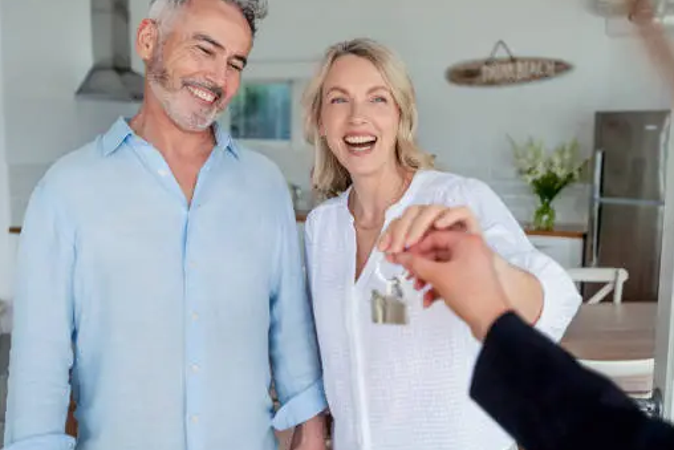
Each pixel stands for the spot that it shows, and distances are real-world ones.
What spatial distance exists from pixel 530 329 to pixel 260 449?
2.97 ft

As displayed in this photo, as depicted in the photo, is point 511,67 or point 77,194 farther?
point 511,67

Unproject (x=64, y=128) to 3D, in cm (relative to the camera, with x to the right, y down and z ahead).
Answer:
(-180, -64, 435)

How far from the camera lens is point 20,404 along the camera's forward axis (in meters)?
1.05

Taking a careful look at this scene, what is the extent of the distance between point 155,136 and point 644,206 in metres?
3.65

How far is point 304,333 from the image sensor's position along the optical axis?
1.26m

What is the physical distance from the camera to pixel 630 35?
1.00 ft

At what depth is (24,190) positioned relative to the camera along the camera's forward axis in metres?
3.83

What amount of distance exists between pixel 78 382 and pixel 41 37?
3.48 metres

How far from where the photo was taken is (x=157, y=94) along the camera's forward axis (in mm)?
1148

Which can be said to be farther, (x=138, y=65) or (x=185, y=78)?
(x=138, y=65)

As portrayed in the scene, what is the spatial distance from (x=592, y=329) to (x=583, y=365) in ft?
7.28

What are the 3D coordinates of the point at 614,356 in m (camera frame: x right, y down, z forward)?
(0.91, 0.43, 2.07)

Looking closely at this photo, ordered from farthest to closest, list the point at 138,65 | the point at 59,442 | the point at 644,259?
1. the point at 138,65
2. the point at 644,259
3. the point at 59,442

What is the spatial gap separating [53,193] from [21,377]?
30cm

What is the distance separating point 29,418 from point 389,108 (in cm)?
82

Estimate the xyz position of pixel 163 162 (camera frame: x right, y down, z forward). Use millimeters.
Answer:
(-297, -107, 1124)

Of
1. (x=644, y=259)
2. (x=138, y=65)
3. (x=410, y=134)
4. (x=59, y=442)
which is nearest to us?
(x=59, y=442)

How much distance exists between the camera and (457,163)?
4.83m

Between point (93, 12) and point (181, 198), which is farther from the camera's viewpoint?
point (93, 12)

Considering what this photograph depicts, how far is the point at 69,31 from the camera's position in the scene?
169 inches

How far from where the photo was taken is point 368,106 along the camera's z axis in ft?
3.98

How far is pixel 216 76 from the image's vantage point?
114 cm
